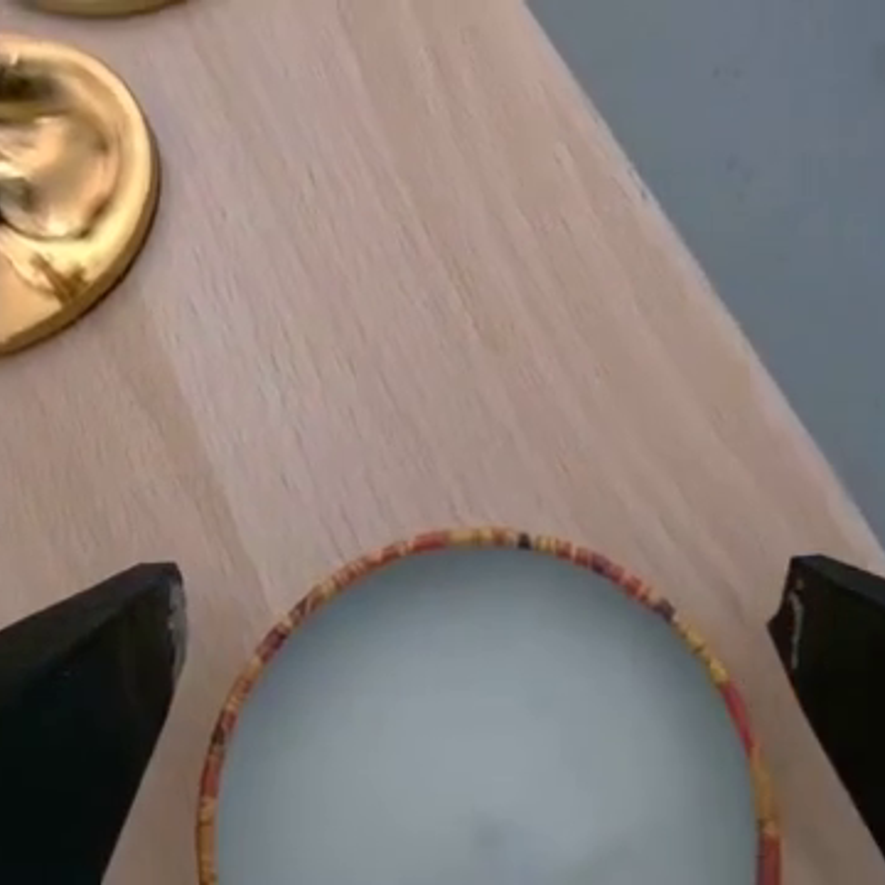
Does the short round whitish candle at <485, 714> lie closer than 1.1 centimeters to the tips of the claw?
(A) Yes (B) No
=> B
